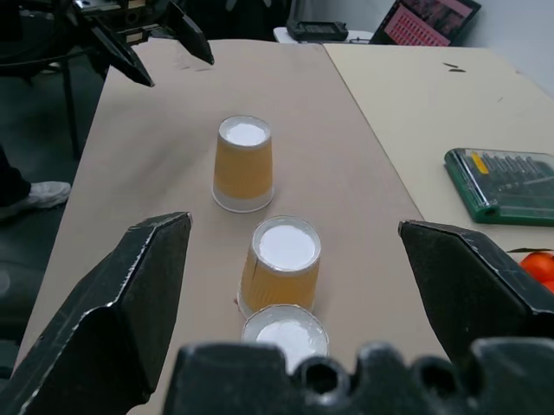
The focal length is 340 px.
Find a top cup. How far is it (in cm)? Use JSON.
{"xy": [243, 173], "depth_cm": 34.3}
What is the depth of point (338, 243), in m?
0.386
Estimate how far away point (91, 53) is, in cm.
31.1
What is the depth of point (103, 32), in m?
0.294
